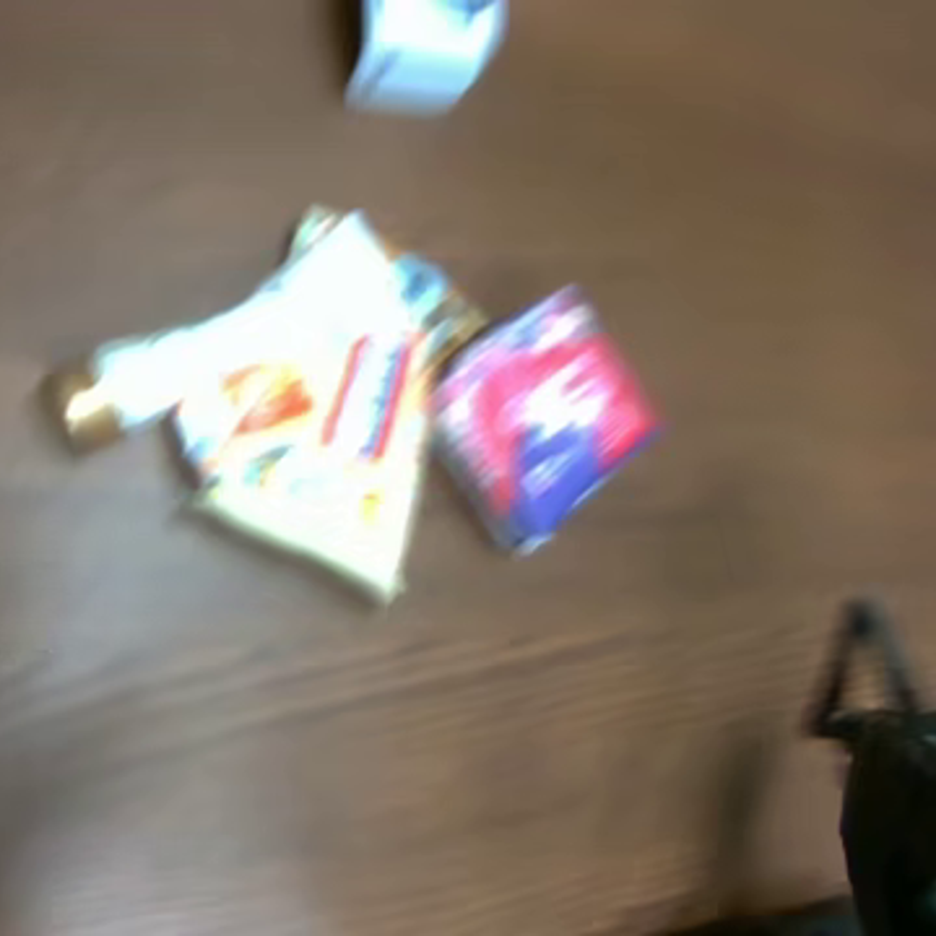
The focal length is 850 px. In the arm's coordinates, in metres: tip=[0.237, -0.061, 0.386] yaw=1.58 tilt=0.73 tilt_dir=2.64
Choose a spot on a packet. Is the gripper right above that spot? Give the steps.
Packet: pixel (544, 414)
Where the gripper would land: (87, 639)
Gap right in the picture ≈ 0.256 m
Gap up in the picture ≈ 0.140 m
Picture right, in the arm's axes = (cos(yaw), sin(yaw)) = (cos(1.58), sin(1.58)) = (-0.009, 1.000)
Picture up, in the arm's axes = (-sin(yaw), cos(yaw)) = (-1.000, -0.009)
Move = gap right * picture right + gap up * picture up = 0.256 * (-0.009, 1.000) + 0.140 * (-1.000, -0.009) = (-0.142, 0.255) m
Goal = tip + move = (0.237, -0.061) + (-0.142, 0.255) = (0.095, 0.194) m
Length of the move = sqrt((-0.142)^2 + 0.255^2) = 0.292 m
Lined up (within 0.02 m)? 0.292 >= 0.02, so no
